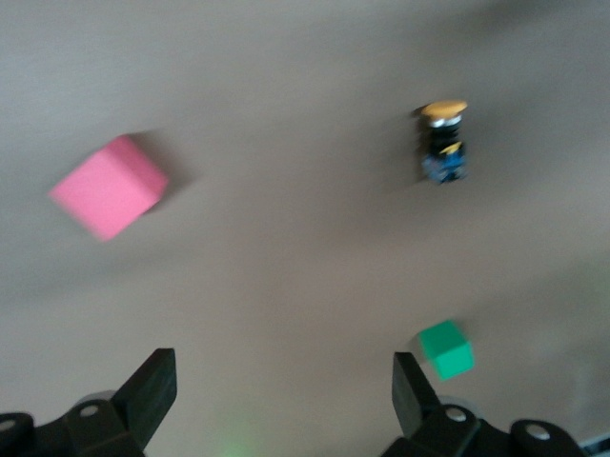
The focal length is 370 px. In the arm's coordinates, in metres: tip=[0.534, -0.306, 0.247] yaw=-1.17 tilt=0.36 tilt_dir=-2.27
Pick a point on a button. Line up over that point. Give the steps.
Button: pixel (444, 143)
Where the gripper would land: (256, 199)
Error right in the picture ≈ 0.193 m
Error up in the picture ≈ 0.054 m
Picture right, in the arm's axes = (cos(yaw), sin(yaw)) = (cos(-1.17), sin(-1.17)) = (0.390, -0.921)
Picture up, in the arm's axes = (-sin(yaw), cos(yaw)) = (0.921, 0.390)
Move = error right × picture right + error up × picture up = 0.193 × (0.390, -0.921) + 0.054 × (0.921, 0.390) = (0.125, -0.157) m
Goal = tip + move = (0.534, -0.306) + (0.125, -0.157) = (0.659, -0.463) m
Length of the move = √(0.125² + (-0.157)²) = 0.201 m
Lined up before the move (within 0.02 m)? 0.201 ≥ 0.02, so no
